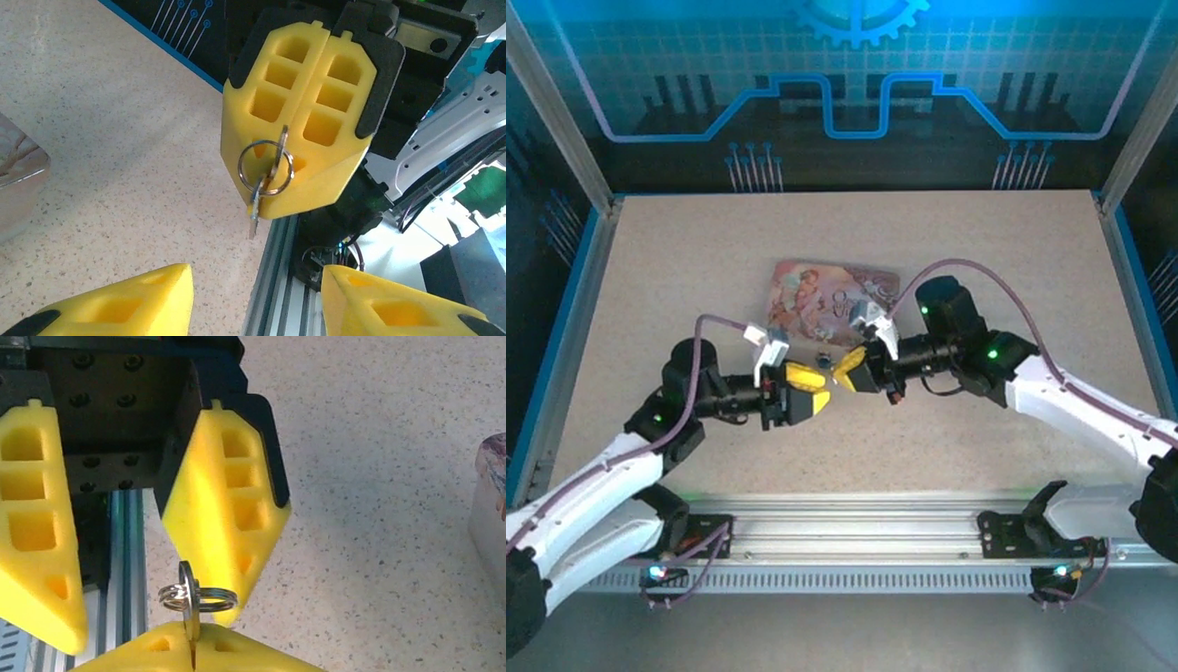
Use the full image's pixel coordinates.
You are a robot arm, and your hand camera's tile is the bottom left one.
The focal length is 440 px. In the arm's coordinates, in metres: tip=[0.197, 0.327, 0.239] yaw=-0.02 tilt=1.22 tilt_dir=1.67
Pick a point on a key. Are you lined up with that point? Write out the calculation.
Key: pixel (189, 618)
Spot straight below the gripper: (194, 646)
Gap right in the picture ≈ 0.003 m
Gap up in the picture ≈ 0.000 m
Picture right, in the arm's axes = (cos(yaw), sin(yaw)) = (cos(-0.02), sin(-0.02)) = (1.000, -0.020)
Picture up, in the arm's axes = (-sin(yaw), cos(yaw)) = (0.020, 1.000)
Move = gap right × picture right + gap up × picture up = 0.003 × (1.000, -0.020) + 0.000 × (0.020, 1.000) = (0.003, 0.000) m
New position = tip + move = (0.197, 0.327) + (0.003, 0.000) = (0.200, 0.327) m
Distance to move = √(0.003² + 0.000²) = 0.003 m
Lined up (within 0.02 m)? 0.003 < 0.02, so yes
